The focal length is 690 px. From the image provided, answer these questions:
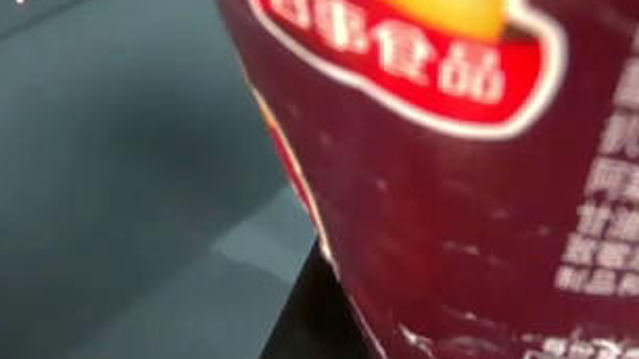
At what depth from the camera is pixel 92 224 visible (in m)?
0.294

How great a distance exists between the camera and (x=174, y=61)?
0.353m

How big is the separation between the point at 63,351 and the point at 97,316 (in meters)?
0.016

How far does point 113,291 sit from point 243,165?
8.0cm

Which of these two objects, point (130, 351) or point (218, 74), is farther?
point (218, 74)

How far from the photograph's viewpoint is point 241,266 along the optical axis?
293mm

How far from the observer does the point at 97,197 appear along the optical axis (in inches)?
11.86

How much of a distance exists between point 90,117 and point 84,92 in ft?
0.050

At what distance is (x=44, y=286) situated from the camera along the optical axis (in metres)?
0.275

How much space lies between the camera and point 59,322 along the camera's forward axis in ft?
0.878

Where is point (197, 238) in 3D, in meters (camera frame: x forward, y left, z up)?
(0.298, 0.049, -0.025)

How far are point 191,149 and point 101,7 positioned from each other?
9.8 cm

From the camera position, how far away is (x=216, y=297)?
0.929 ft

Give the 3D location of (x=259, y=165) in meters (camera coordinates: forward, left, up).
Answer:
(0.325, 0.026, 0.006)

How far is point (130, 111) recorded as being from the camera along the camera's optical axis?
13.01 inches

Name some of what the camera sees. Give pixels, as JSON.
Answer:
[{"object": "red snack package", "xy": [612, 101]}]

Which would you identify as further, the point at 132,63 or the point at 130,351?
the point at 132,63
